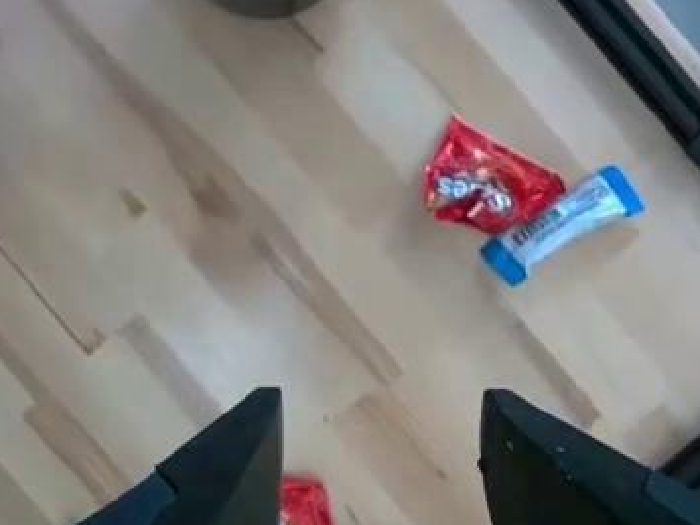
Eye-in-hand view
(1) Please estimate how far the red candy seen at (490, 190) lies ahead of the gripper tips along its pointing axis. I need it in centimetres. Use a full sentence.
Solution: Measured along the approach axis, the fingertips are short of the red candy seen at (490, 190) by 27.9 centimetres.
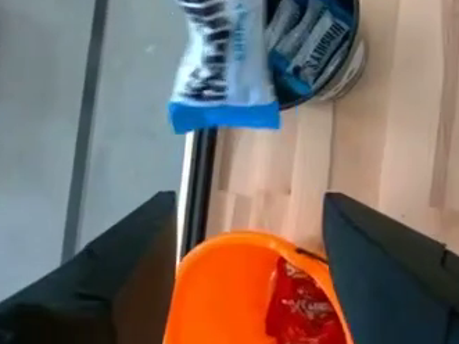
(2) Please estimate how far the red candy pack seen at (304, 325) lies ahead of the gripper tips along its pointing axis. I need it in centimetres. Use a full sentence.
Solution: Measured along the approach axis, the fingertips are short of the red candy pack seen at (304, 325) by 23.1 centimetres.
